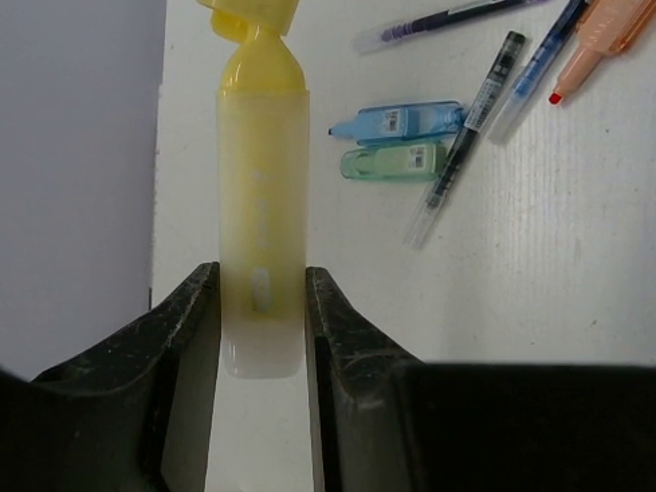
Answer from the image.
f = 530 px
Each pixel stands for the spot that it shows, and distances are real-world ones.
- the spot at pixel 483,354 to the spot at pixel 509,48 straight line: 18 cm
- estimated 3D distance, the spot at pixel 137,444 to the spot at pixel 258,201: 8 cm
- the spot at pixel 509,48 range from camera: 30 cm
- the spot at pixel 400,10 depth (from camera): 36 cm
- the spot at pixel 529,353 distance to camera: 30 cm
- Distance (the spot at pixel 529,353, the spot at pixel 400,10): 24 cm
